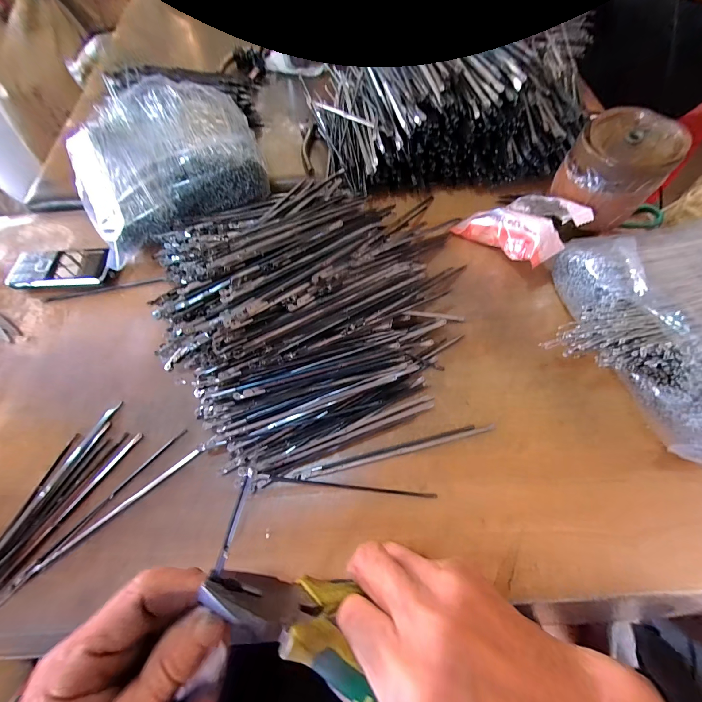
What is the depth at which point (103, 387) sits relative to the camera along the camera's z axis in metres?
0.313

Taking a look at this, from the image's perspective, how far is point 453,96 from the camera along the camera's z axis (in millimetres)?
327

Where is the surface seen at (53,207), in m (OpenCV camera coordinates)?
(-0.441, -0.213, 0.440)

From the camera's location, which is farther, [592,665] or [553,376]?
[553,376]

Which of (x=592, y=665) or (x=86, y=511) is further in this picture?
(x=86, y=511)

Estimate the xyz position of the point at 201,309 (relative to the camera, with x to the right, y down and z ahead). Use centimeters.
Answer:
(-12.6, -3.5, 24.9)

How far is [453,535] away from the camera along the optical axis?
24.3cm

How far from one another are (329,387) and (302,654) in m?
0.180

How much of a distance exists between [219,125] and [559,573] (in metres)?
0.594

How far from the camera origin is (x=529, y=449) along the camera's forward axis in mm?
265

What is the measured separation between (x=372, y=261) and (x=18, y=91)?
5.225ft

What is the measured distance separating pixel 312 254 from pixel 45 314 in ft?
1.136

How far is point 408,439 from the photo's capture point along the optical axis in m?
0.278

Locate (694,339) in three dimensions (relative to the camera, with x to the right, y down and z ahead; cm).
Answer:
(25.7, -0.8, 22.2)

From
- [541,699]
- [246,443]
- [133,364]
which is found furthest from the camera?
[133,364]

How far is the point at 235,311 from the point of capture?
0.237 metres

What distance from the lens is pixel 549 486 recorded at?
0.252 meters

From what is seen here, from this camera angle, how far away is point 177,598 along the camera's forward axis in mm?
144

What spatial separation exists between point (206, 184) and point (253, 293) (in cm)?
21.8

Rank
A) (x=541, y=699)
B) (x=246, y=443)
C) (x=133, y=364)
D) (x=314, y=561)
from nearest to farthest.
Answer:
(x=541, y=699), (x=314, y=561), (x=246, y=443), (x=133, y=364)

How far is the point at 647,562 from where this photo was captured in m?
0.231

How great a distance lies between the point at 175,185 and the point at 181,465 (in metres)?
0.316

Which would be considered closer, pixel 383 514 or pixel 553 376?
pixel 383 514
